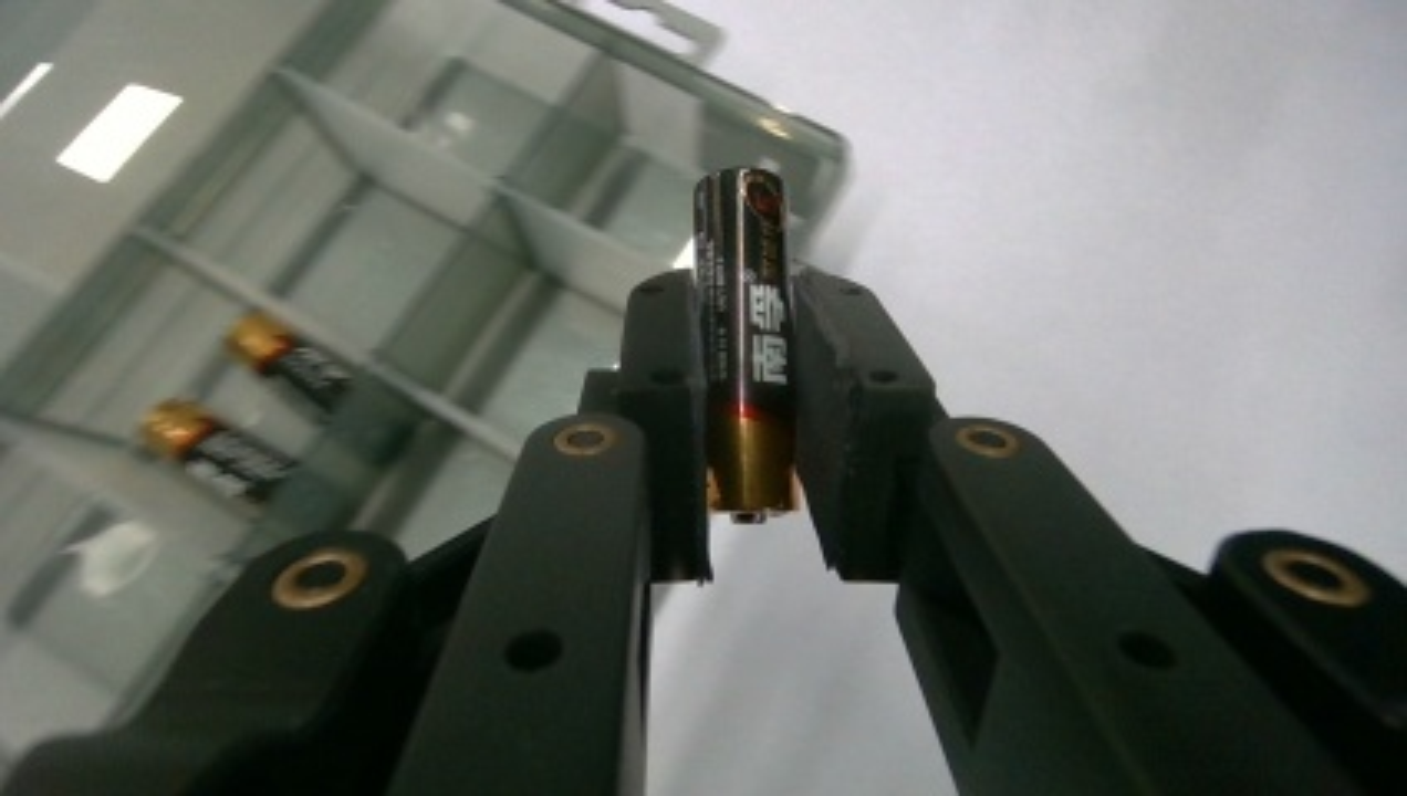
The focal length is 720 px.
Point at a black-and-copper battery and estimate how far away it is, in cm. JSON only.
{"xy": [741, 197], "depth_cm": 10.4}
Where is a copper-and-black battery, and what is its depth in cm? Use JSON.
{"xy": [267, 343], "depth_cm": 17.8}
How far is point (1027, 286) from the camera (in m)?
0.202
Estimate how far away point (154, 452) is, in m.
0.181
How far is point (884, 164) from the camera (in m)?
0.212
